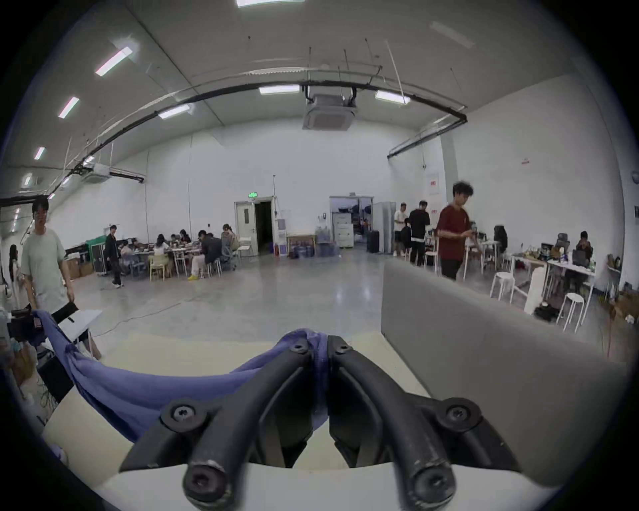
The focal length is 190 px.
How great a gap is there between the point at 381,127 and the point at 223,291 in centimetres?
803.7

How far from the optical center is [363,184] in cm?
679.3

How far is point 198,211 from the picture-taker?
6.133m

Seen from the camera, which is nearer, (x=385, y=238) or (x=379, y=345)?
(x=379, y=345)

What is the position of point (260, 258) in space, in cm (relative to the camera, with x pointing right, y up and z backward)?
(-202.7, -8.9, -634.6)

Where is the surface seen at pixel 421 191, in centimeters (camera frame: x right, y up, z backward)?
(435.2, 275.6, -702.5)

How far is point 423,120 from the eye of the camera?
18.247ft

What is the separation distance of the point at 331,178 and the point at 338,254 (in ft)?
9.209

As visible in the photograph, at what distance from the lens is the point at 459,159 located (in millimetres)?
5387

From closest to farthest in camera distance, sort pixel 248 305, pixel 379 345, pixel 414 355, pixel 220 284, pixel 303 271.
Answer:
1. pixel 414 355
2. pixel 379 345
3. pixel 248 305
4. pixel 220 284
5. pixel 303 271

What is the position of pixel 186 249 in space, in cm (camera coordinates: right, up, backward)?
(-342.7, 17.4, -411.5)

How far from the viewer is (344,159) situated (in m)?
6.531

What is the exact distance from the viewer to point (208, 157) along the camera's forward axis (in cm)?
580.6

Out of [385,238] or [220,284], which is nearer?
[220,284]

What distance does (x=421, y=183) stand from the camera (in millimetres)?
6965

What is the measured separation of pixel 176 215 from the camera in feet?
19.694

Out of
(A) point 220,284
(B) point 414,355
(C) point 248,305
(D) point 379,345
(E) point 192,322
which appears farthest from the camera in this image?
(A) point 220,284

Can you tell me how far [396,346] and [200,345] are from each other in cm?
122.1

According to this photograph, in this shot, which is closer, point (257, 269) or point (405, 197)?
point (257, 269)

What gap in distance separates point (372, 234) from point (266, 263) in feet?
12.052

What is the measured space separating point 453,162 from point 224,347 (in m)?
8.582

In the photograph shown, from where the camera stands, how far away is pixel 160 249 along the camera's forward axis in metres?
3.874

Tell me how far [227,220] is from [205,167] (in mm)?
2321
